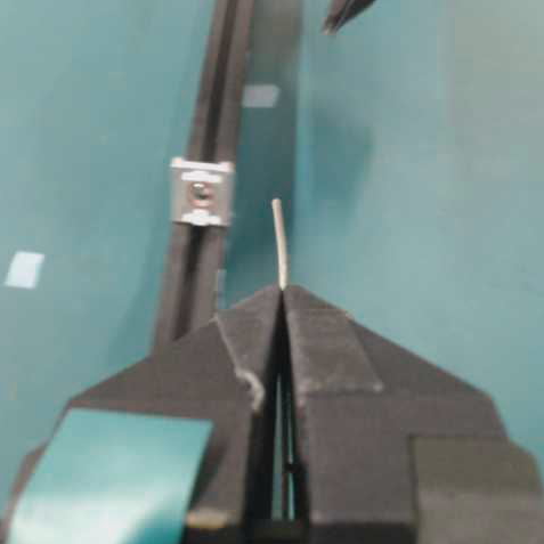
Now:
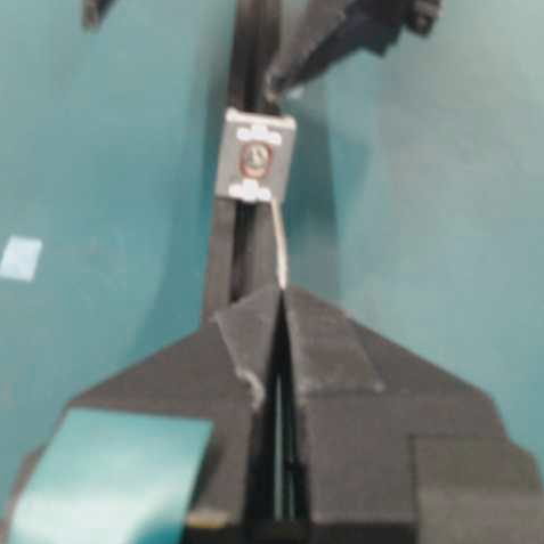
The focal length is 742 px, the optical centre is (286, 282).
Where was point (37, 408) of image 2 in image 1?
[33, 394]
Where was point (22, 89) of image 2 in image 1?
[31, 115]
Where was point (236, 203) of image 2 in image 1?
[190, 227]
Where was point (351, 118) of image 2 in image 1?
[319, 128]
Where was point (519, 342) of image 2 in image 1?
[439, 335]
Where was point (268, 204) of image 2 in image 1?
[218, 226]
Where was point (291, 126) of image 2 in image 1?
[226, 169]
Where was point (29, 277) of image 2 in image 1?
[30, 285]
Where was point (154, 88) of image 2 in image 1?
[145, 108]
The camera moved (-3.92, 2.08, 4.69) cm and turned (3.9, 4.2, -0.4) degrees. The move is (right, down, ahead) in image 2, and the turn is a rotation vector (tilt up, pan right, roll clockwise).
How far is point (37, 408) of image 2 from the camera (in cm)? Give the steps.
Match in image 1: (33, 394)
Lens distortion: small
Corrected for the turn = (33, 394) rotated by (-3.9, -4.2, 0.4) degrees = (-34, 448)
Parallax in x = -34 − 37 = -71 px
Pixels from centre = -34 − 286 = -320 px
Depth = (focal length × move right − pixels from centre × move ahead) / parallax = (742 × (-3.92) − (-320) × 4.69) / (-71) = (-2908.64 − (-1500.8)) / (-71) = -1407.84 / (-71) = 19.8 cm
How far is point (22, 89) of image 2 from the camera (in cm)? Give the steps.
Match in image 1: (31, 115)
Lens distortion: small
Corrected for the turn = (31, 115) rotated by (-3.9, -4.2, 0.4) degrees = (-27, 161)
Parallax in y = 161 − 89 = 72 px
Pixels from centre = 161 − 282 = -121 px
Depth = (focal length × move down − pixels from centre × move ahead) / parallax = (742 × 2.08 − (-121) × 4.69) / 72 = (1543.36 − (-567.49)) / 72 = 2110.85 / 72 = 29.3 cm
